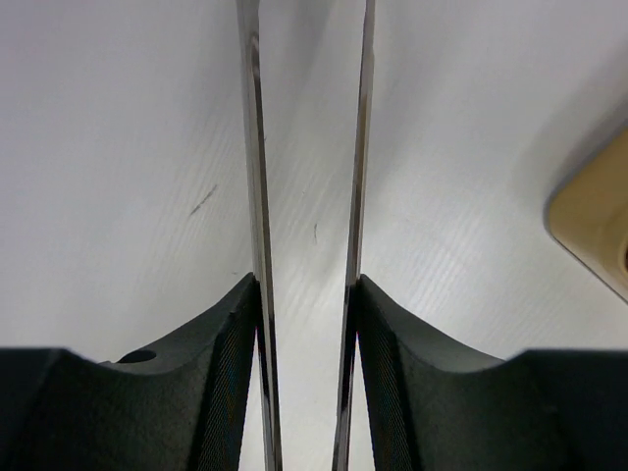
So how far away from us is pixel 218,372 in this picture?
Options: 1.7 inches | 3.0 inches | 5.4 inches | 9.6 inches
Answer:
3.0 inches
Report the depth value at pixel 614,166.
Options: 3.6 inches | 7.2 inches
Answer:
7.2 inches
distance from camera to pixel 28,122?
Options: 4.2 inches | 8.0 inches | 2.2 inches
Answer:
8.0 inches
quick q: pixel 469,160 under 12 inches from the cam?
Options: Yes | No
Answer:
Yes
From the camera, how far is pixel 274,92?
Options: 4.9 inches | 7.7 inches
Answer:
7.7 inches
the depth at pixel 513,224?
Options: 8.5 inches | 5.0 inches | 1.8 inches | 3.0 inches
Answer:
8.5 inches
